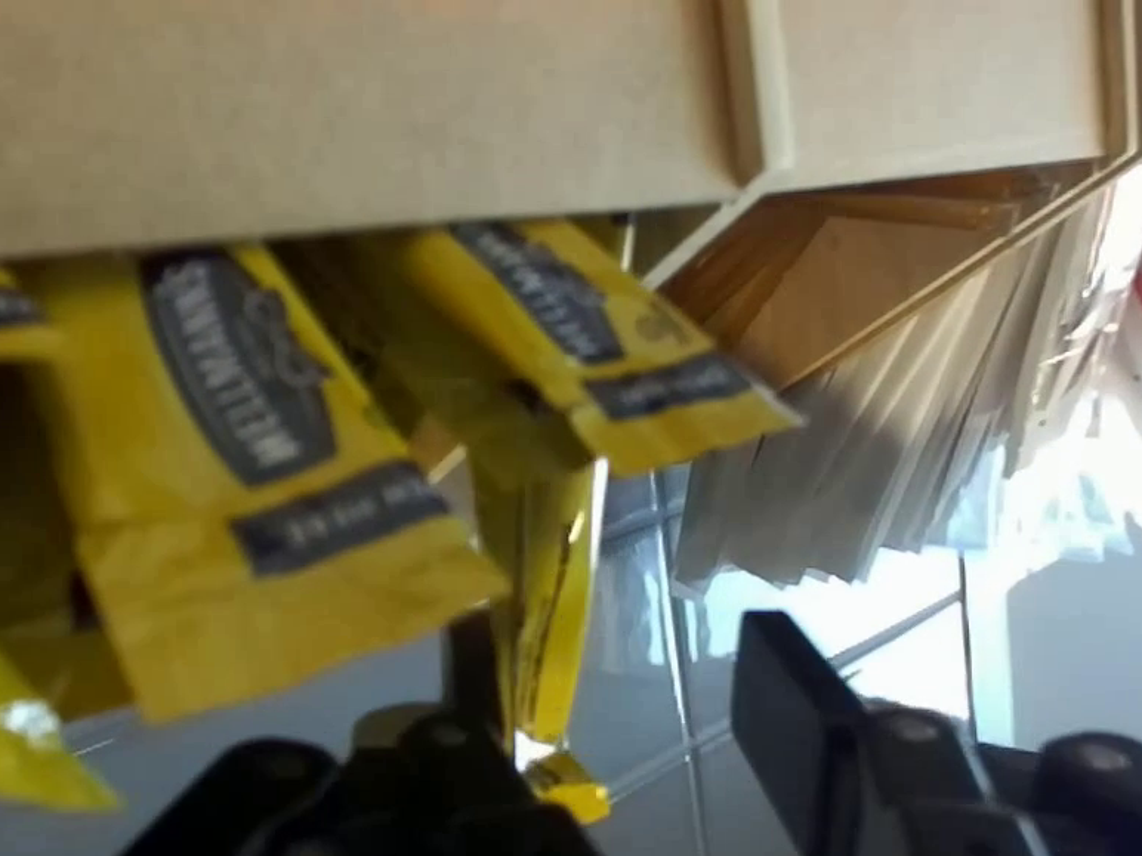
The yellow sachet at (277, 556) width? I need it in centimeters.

In reality, the yellow sachet at (277, 556) is 2.6 cm wide.

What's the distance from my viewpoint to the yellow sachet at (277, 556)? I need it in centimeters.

The range from the camera to the yellow sachet at (277, 556) is 8.2 cm.

